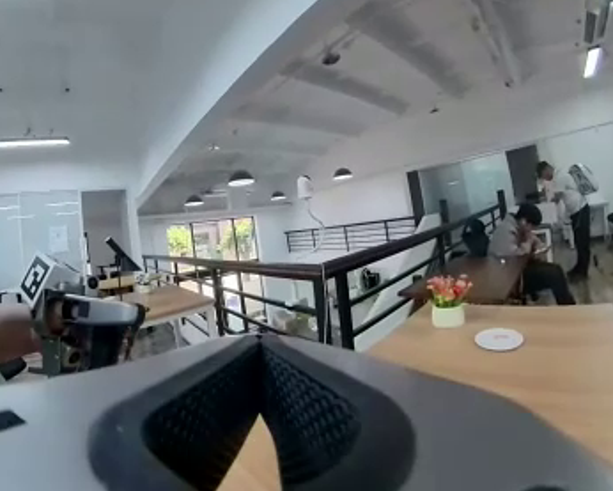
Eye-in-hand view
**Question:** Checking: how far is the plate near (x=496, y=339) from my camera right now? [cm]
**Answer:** 79.5

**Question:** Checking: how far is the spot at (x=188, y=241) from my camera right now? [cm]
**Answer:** 731.3

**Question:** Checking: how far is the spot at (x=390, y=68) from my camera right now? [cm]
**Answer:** 420.0

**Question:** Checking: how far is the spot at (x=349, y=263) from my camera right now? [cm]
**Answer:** 138.0

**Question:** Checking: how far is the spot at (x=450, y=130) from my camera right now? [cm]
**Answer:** 587.1

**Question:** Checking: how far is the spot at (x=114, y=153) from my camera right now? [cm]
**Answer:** 418.6

